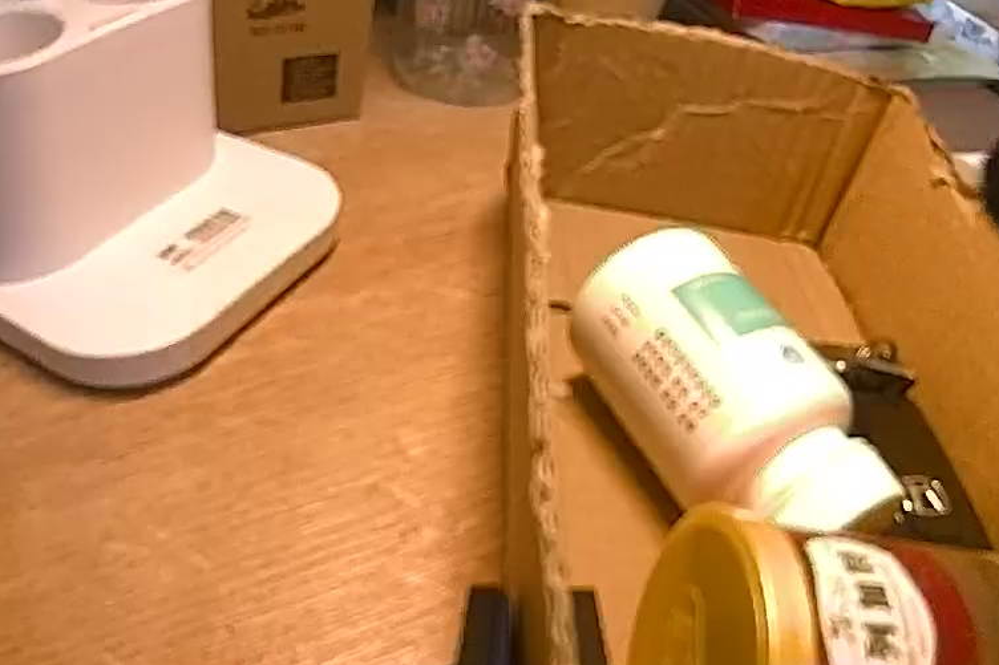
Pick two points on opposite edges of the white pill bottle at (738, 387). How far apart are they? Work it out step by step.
Real span ~ 4.0 cm
Edges: (644, 455), (805, 340)
Span in the image = sqrt((805 - 644)**2 + (455 - 340)**2) = 198 px
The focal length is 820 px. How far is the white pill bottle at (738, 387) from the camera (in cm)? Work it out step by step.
Depth = focal length * real span / span in the image = 820 * 4.0 / 198 = 16.6 cm
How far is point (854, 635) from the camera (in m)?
0.094
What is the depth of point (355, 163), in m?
0.265
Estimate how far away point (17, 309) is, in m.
0.172
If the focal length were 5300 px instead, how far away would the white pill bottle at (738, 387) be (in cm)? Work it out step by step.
Depth = focal length * real span / span in the image = 5300 * 4.0 / 198 = 107.1 cm
